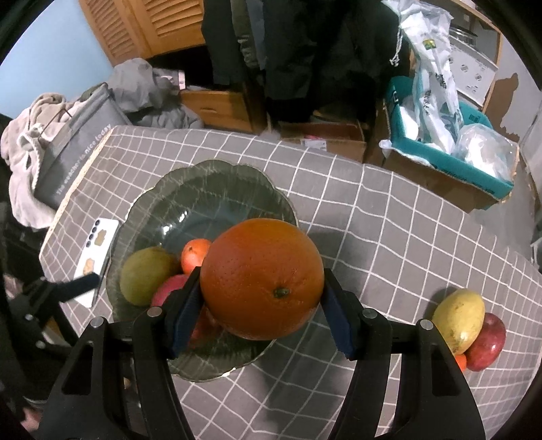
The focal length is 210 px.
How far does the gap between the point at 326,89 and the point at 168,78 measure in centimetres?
58.2

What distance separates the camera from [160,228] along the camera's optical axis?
25.8 cm

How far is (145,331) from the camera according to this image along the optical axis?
6.0 centimetres

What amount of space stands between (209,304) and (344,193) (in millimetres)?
196

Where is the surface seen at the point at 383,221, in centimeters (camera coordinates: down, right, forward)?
(0.2, 13.5, 20.5)

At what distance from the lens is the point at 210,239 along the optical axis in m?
0.255

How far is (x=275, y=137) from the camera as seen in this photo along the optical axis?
0.797m

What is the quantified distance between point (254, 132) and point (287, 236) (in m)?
0.771

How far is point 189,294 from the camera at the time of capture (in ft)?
0.286

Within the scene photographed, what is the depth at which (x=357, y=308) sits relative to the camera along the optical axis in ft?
0.252

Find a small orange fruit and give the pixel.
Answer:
[461, 361]

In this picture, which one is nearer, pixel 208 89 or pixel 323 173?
pixel 323 173

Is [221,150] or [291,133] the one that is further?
[291,133]

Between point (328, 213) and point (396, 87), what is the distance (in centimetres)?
43.2

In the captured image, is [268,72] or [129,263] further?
[268,72]

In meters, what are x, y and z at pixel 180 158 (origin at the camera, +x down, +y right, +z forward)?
(-0.099, -0.134, 0.316)

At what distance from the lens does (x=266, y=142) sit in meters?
0.285

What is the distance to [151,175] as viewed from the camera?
0.327 metres

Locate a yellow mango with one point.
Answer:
(458, 320)
